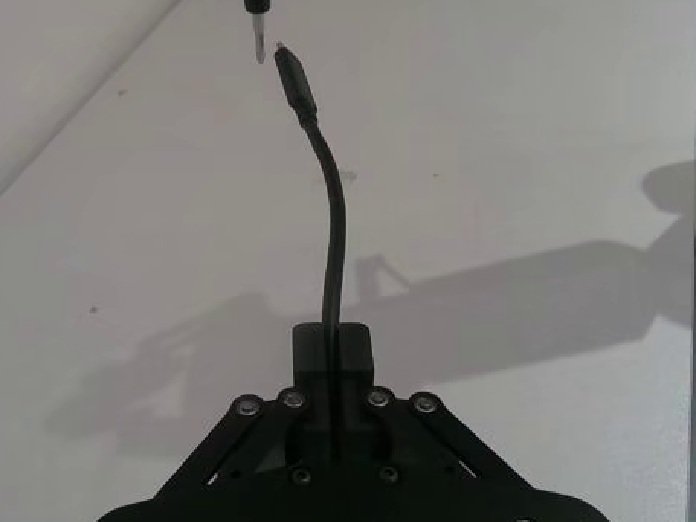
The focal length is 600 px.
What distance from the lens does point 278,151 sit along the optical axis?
45.6 centimetres

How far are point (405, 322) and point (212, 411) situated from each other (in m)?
0.110

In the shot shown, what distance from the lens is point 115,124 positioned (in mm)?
545

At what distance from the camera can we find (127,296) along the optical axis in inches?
14.96

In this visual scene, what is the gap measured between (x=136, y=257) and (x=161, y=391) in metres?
0.122

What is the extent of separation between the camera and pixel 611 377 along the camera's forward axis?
0.274 meters

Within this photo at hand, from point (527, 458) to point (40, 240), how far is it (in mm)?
377

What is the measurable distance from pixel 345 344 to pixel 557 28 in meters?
0.422

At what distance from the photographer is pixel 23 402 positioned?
33.6cm

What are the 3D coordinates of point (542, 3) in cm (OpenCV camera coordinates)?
(16.1, -21.3, 52.4)

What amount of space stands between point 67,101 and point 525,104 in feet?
1.414

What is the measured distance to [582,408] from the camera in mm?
266

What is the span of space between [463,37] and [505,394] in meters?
0.340

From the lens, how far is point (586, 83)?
43.2 centimetres

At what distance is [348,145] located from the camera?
0.443 metres

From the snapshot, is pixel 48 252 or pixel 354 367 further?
pixel 48 252

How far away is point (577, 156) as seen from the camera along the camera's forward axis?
381mm

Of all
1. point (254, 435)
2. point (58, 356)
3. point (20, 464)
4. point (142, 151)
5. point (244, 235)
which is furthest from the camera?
point (142, 151)

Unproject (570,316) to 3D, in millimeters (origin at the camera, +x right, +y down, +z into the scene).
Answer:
(109, 28, 301)

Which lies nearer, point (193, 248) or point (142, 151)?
point (193, 248)

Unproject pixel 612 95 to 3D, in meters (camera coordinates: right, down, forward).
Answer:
(0.175, -0.109, 0.417)

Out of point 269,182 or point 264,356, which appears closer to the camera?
point 264,356

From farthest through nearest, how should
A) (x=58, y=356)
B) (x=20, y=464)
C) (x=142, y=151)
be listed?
(x=142, y=151)
(x=58, y=356)
(x=20, y=464)
